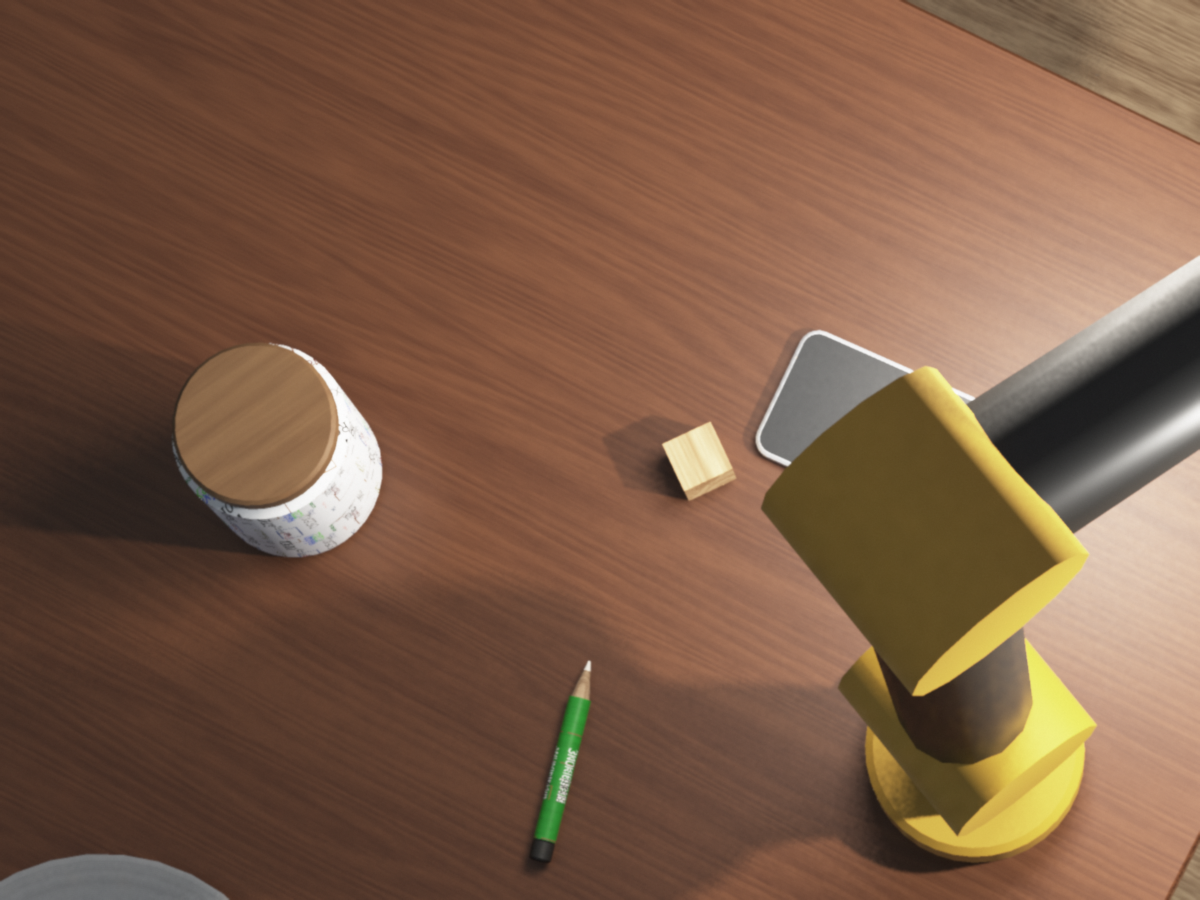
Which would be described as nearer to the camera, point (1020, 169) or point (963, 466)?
point (963, 466)

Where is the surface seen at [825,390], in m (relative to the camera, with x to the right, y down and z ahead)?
(0.117, -0.031, 2.420)

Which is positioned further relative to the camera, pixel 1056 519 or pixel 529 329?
pixel 529 329

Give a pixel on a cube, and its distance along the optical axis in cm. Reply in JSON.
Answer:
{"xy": [699, 461], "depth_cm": 240.0}

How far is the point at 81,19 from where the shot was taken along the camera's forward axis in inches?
98.86

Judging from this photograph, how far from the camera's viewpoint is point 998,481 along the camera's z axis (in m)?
1.715

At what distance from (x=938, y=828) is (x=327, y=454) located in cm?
36.0

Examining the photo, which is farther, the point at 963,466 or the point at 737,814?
the point at 737,814

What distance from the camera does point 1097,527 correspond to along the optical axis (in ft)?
7.873

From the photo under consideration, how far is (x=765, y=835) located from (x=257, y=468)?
325 mm

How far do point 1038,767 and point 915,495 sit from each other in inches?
19.98

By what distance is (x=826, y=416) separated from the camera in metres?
2.417

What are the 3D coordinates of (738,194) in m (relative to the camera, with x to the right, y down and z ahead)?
(0.073, -0.134, 2.454)

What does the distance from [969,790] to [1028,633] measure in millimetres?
237

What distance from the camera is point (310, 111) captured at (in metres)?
2.487

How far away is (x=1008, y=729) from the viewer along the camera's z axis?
6.942 ft

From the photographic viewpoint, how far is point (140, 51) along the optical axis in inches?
98.58

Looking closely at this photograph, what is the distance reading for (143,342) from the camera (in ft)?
8.111
